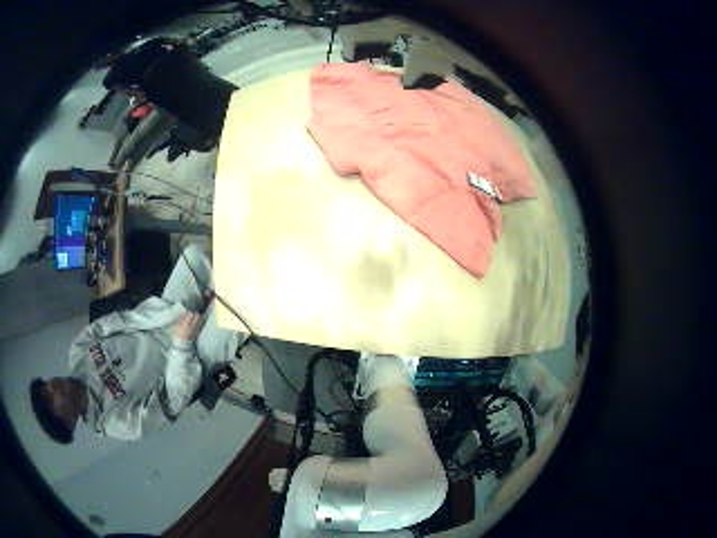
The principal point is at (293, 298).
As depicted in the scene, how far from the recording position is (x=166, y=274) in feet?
5.438

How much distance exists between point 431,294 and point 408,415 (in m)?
0.206

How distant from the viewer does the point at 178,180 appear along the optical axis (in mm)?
1405

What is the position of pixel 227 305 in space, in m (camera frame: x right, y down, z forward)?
(-0.164, 0.019, 0.402)

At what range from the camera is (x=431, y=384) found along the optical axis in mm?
308

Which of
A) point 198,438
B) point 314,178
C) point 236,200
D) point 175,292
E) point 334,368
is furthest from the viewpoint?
point 198,438

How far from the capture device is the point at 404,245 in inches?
9.84

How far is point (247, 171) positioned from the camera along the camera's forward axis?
324mm

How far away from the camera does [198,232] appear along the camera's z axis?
115.5 centimetres

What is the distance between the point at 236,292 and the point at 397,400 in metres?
0.385

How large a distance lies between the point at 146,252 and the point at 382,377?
218.1 cm

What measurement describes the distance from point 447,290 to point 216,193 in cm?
55.5

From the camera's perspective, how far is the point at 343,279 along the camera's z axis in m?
0.300

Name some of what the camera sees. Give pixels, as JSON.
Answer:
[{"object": "shirt", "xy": [415, 146]}]

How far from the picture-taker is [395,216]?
0.806 feet

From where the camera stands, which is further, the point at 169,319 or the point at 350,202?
the point at 169,319

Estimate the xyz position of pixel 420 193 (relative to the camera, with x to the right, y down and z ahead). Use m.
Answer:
(0.213, -0.175, 0.207)

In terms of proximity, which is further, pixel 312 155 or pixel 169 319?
pixel 169 319
